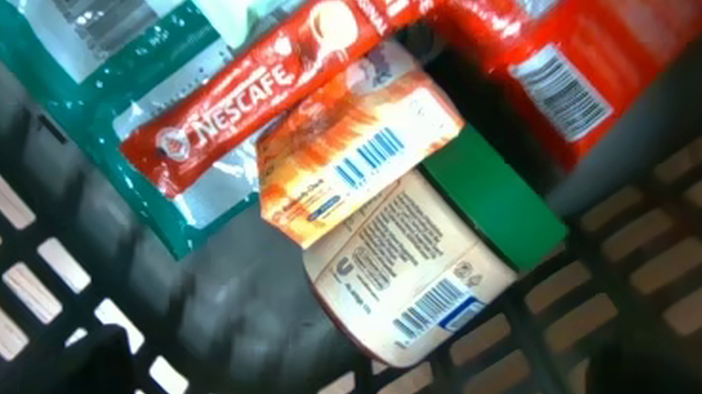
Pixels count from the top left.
Q: Suppose the orange packet at (379, 118) is pushed on its right side, camera view. Does it slide toward the barcode at (569, 101)?
A: no
Q: If every pixel's x is replaced by the image width minus x, which side of the barcode at (569, 101) does the orange packet at (379, 118) land on, left or right?
A: right
